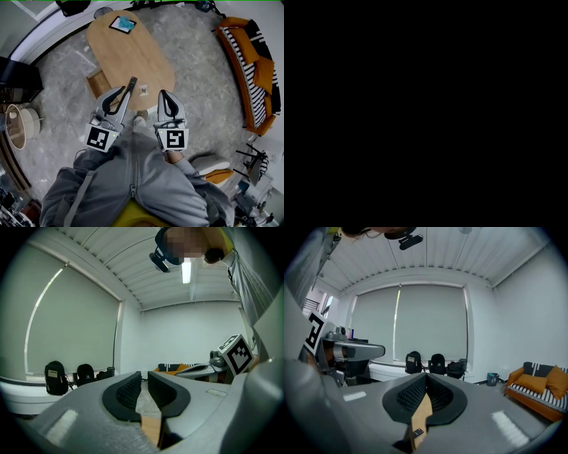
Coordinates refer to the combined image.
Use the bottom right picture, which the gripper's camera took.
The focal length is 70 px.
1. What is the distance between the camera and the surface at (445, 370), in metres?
1.338 metres.
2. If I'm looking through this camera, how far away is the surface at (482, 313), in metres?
1.311 metres.
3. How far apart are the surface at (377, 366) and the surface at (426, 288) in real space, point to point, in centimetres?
234.4 centimetres.
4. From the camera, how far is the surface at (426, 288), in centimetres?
153.1 centimetres.
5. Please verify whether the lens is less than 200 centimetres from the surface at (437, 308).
Yes.
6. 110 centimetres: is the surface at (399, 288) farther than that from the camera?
Yes.
